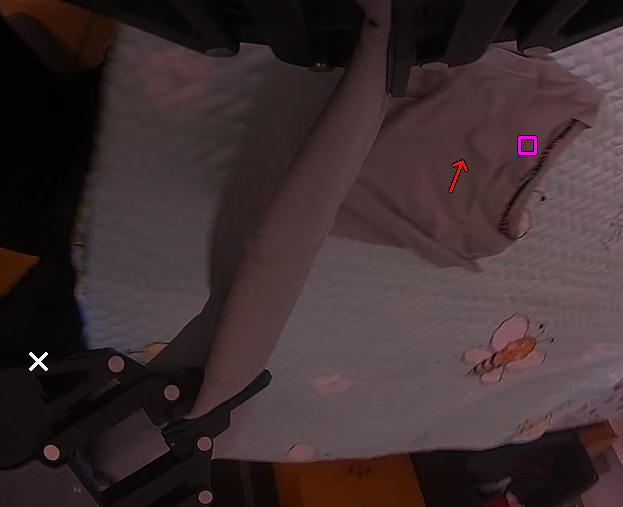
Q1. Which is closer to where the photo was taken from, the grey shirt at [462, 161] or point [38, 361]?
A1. Point [38, 361]

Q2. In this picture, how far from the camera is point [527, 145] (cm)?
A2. Roughly 34.8 cm

